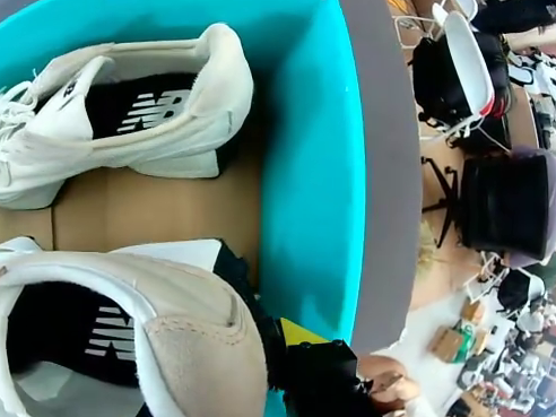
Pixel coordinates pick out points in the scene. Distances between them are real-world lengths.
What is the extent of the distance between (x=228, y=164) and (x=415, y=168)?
10.03 inches

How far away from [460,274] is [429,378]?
1.111 m

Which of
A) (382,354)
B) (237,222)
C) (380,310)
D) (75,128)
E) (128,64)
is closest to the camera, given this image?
(75,128)

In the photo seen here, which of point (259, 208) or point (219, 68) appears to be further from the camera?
point (259, 208)

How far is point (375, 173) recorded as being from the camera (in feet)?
0.890

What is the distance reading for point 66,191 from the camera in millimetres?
159

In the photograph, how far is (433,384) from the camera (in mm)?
1618

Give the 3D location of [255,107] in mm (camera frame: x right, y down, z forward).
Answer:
(-20, -98, 217)

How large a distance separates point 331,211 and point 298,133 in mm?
59

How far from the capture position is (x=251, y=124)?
0.216 m

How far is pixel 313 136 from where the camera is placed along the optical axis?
12.6 cm

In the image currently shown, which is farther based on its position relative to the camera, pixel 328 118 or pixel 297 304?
pixel 297 304

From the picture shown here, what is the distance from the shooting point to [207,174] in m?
0.194

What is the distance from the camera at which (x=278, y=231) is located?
17.7 cm

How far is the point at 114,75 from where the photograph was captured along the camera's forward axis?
12.5cm

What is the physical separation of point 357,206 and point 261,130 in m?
0.152

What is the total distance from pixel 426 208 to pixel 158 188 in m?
1.499

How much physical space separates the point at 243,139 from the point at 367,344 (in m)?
0.308

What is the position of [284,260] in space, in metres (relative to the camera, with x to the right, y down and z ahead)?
(0.005, 0.036, 0.165)

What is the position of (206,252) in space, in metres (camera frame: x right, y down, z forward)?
(-0.036, 0.022, 0.115)

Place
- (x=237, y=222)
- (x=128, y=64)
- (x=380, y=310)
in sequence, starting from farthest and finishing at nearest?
(x=380, y=310)
(x=237, y=222)
(x=128, y=64)

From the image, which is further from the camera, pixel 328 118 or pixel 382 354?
pixel 382 354

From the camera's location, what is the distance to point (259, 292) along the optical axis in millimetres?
222
